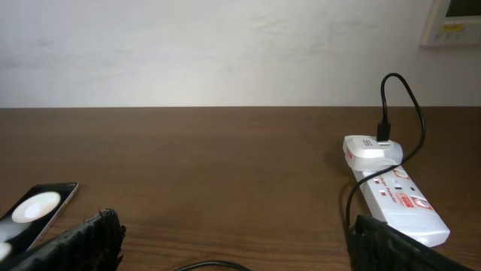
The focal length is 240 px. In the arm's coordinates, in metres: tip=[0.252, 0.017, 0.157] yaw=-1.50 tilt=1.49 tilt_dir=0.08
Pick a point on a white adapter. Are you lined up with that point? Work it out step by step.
White adapter: at (400, 206)
Spot straight below the gripper: below the picture
Gap right in the picture ≈ 0.180 m
Gap up in the picture ≈ 0.143 m
Picture right, in the arm's axes = (cos(yaw), sin(yaw)) = (cos(-1.50), sin(-1.50)) = (0.071, -0.997)
Picture up, in the arm's axes = (-sin(yaw), cos(yaw)) = (0.997, 0.071)
Move = gap right × picture right + gap up × picture up = 0.180 × (0.071, -0.997) + 0.143 × (0.997, 0.071) = (0.155, -0.169) m
Target = tip + move = (0.252, 0.017) + (0.155, -0.169) = (0.407, -0.152) m
Length of the move = √(0.155² + (-0.169)²) = 0.229 m
Lined up (within 0.02 m)? 0.229 ≥ 0.02, so no
